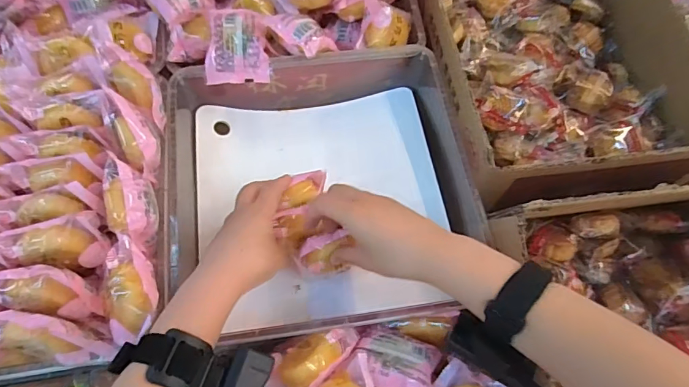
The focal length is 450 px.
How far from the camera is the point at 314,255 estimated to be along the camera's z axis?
17.13 inches

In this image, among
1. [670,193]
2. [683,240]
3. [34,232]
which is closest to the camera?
[34,232]

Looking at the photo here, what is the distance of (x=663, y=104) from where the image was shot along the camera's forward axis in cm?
55.1

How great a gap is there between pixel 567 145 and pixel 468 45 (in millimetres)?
182

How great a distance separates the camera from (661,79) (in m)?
0.553

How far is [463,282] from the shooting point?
0.342m

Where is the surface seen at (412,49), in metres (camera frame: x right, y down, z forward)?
(0.079, -0.166, 0.528)

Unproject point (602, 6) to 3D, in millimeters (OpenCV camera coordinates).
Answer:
(351, -254, 625)

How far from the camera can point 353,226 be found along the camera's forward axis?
0.375 meters

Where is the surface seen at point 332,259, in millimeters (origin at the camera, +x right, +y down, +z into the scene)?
(-12, 65, 438)

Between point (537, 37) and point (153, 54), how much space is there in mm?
478

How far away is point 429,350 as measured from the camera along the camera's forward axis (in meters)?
0.408

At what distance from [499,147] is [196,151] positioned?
35.8 cm

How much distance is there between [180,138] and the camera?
508 mm

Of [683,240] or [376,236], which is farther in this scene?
[683,240]

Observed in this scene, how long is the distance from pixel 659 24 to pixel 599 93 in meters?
0.098

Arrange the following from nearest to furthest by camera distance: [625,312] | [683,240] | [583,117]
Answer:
[625,312] → [683,240] → [583,117]

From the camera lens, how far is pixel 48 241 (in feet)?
1.183

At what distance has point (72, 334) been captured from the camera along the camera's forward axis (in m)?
0.344

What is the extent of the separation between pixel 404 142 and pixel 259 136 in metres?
0.174

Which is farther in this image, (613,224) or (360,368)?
(613,224)

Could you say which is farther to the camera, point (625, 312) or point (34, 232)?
point (625, 312)
